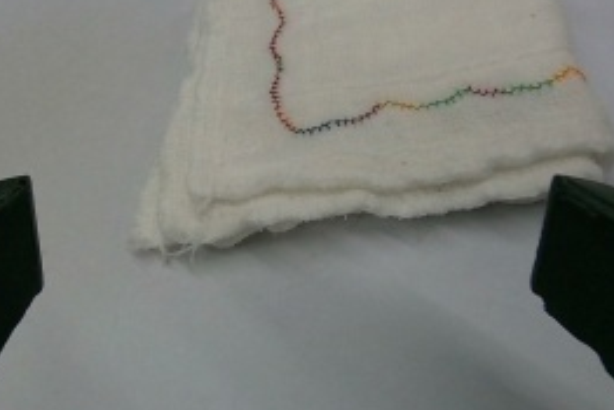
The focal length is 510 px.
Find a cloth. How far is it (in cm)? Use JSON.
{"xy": [380, 87], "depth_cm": 16.7}
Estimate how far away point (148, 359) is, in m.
0.142
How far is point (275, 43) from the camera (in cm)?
19.5
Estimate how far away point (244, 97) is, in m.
0.181
